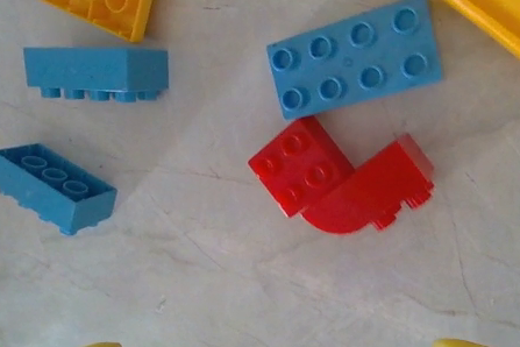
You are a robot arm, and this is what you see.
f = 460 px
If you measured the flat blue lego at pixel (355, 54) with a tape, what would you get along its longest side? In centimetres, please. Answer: 6.3
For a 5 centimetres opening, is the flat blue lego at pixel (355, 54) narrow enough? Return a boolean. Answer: True
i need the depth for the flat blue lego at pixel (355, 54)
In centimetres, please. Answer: 17.4
